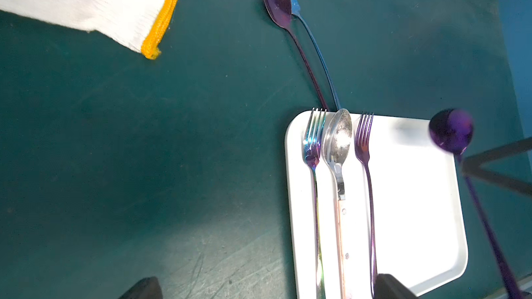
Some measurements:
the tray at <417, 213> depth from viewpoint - 313 millimeters
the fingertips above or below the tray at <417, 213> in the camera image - below
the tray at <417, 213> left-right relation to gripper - right
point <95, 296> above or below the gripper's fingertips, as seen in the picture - below
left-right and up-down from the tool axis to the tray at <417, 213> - right by 210 millimeters and down by 133 millimeters
